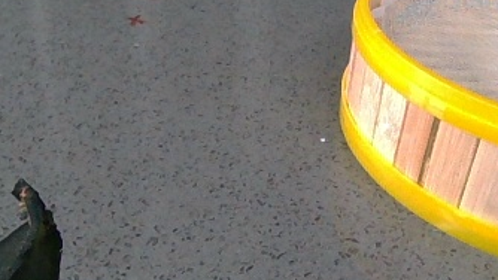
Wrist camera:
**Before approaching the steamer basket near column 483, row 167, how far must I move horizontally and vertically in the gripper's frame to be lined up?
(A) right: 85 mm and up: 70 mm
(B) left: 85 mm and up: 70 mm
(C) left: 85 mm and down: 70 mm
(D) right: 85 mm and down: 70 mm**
(D) right: 85 mm and down: 70 mm

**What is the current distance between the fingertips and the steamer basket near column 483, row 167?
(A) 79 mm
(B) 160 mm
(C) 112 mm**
(B) 160 mm

